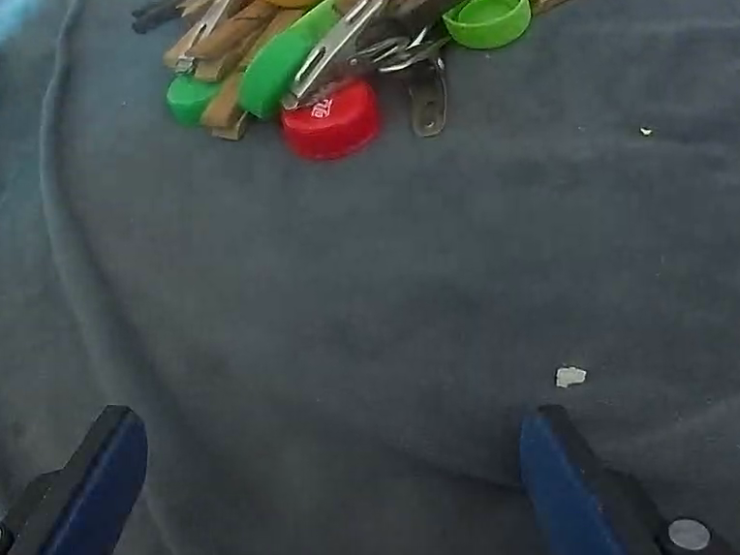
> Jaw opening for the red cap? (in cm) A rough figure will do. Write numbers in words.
Two centimetres.
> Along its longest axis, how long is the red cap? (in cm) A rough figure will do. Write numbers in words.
Three centimetres.
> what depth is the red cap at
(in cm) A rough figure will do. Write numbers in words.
Seventeen centimetres.
